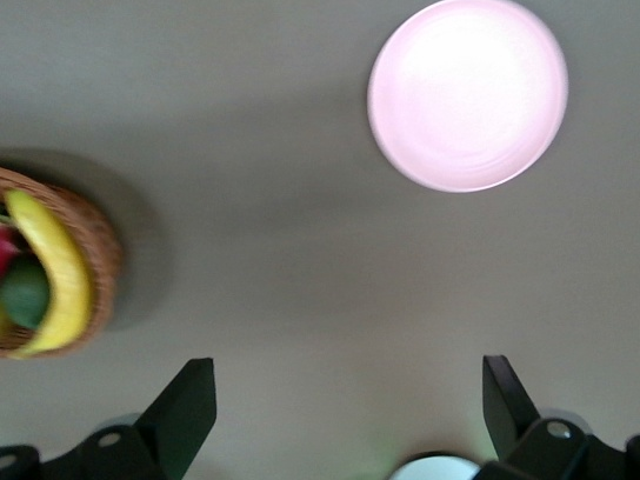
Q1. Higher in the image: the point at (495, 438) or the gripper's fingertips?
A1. the gripper's fingertips

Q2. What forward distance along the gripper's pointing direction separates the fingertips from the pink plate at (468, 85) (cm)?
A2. 33.1 centimetres

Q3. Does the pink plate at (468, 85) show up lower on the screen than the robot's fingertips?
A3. no

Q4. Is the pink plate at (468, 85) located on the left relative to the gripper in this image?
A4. no

